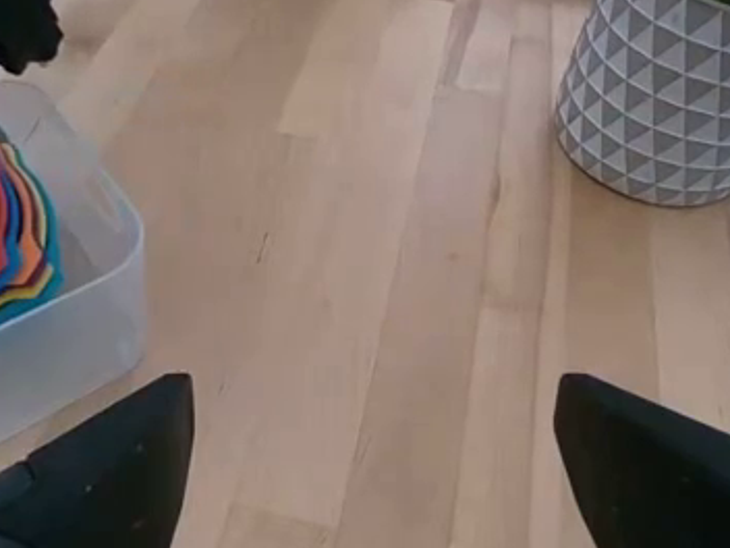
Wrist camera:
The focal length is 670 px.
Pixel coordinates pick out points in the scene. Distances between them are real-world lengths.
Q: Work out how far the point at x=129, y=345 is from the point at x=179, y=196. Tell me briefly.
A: Just about 12.3cm.
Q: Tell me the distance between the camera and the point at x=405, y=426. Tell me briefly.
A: Depth: 31.5cm.
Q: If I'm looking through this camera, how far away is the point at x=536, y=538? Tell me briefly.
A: Maybe 28.8cm.
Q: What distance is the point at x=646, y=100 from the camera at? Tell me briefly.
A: Roughly 38.4cm from the viewpoint.
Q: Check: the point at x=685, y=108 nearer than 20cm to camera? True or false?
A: False.
